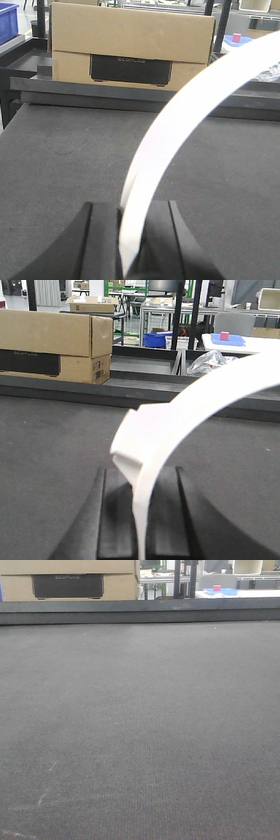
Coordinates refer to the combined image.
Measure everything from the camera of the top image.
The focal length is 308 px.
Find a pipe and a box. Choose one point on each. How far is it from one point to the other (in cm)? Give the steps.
Pipe: pixel (193, 102), depth ~ 9.1 cm
Box: pixel (131, 40), depth ~ 86.4 cm
Offset across the image ~ 25.5 cm
Depth offset = 86.4 - 9.1 = 77.3 cm
Total distance = sqrt(offset across the image**2 + depth offset**2) = sqrt(25.5**2 + 77.3**2) = 81.4 cm
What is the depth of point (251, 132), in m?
0.878
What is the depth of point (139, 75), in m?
0.906
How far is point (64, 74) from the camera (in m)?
0.897
